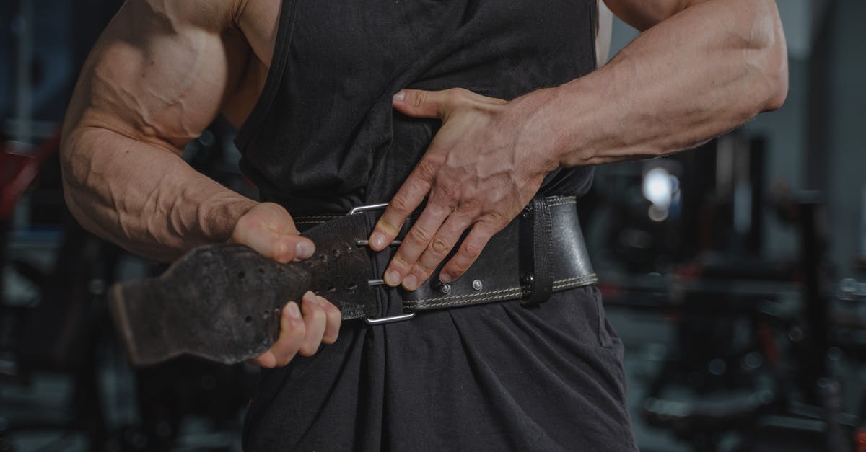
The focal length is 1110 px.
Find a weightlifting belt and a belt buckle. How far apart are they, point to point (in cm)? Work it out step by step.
Weightlifting belt: at (338, 272), depth ≈ 101.8 cm
Belt buckle: at (379, 280), depth ≈ 104.4 cm
Difference in the image plane ≈ 3.8 cm
Depth difference = 104.4 - 101.8 = 2.6 cm
Distance = sqrt(difference in the image plane^2 + depth difference^2) = sqrt(3.8^2 + 2.6^2) = 4.6 cm
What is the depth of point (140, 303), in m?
0.85
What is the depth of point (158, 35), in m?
1.12
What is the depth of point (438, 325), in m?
1.07
